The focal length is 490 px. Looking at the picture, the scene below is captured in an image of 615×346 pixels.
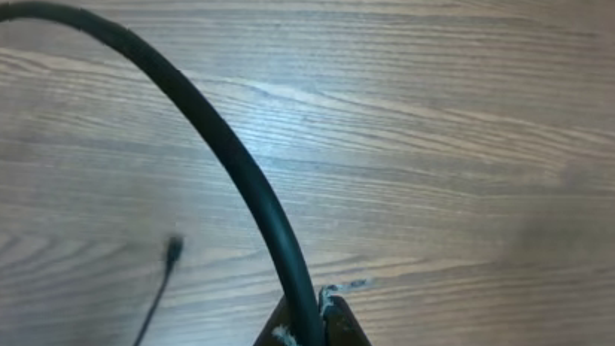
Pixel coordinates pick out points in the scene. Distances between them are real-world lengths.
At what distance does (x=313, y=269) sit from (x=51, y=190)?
0.252 m

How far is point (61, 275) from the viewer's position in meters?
0.432

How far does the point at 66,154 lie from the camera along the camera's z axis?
43.3 centimetres

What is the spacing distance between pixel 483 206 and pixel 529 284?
4.25 inches

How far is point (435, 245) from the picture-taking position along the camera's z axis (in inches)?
20.60

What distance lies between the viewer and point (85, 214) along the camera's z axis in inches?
17.20

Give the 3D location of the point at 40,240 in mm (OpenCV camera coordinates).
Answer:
(-232, 59, 428)

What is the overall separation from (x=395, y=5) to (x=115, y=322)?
418 millimetres

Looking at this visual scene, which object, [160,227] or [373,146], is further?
[373,146]

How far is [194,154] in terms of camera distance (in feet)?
1.510

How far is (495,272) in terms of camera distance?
0.542 metres

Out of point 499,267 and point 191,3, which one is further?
point 499,267

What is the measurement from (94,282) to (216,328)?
118 mm

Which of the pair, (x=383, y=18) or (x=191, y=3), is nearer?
(x=191, y=3)

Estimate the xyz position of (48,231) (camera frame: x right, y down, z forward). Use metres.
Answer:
(-0.226, 0.051, 0.429)

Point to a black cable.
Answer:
(142, 51)

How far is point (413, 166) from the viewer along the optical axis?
51.6 centimetres

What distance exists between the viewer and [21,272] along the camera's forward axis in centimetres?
42.4
